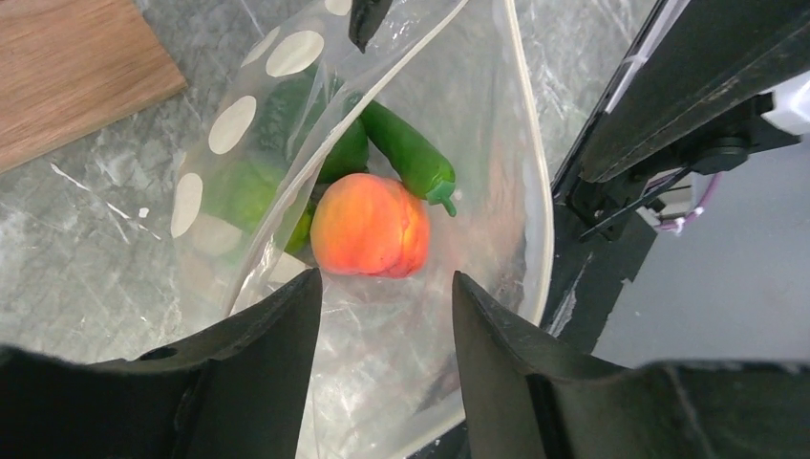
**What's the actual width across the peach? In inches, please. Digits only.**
3.0

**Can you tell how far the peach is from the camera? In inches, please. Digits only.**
9.9

